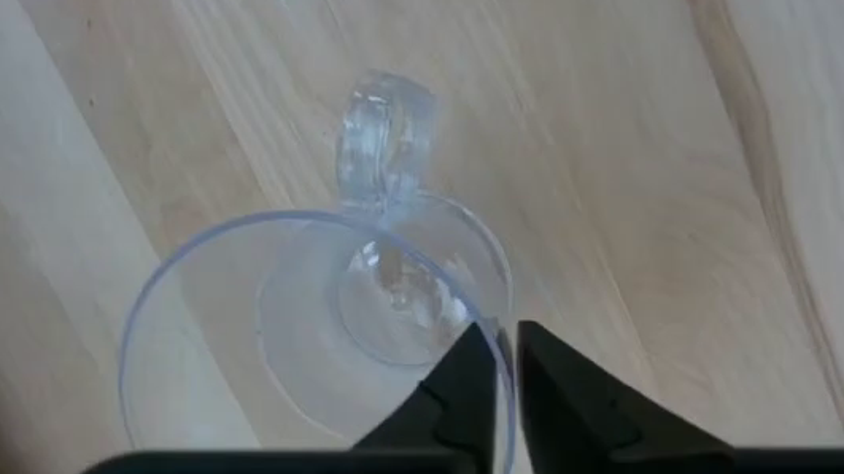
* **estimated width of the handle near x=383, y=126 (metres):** 0.03
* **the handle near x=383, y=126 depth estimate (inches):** 6
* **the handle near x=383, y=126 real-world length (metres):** 0.04
